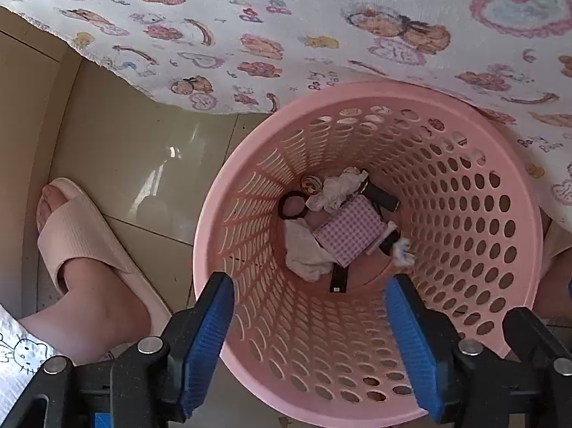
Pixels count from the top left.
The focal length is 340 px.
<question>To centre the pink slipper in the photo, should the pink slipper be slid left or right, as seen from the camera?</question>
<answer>right</answer>
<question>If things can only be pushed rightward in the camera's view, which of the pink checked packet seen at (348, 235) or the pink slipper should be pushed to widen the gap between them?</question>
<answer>the pink checked packet</answer>
